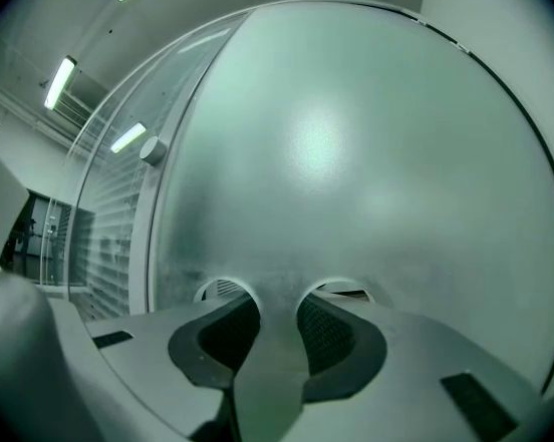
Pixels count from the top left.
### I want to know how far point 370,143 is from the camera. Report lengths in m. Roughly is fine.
0.10 m

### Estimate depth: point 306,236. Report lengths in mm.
101 mm

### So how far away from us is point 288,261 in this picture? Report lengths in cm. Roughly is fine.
10 cm

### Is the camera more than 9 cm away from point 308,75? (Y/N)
Y

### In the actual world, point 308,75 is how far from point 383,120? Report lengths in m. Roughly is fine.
0.09 m

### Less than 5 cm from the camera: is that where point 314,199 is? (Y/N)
N

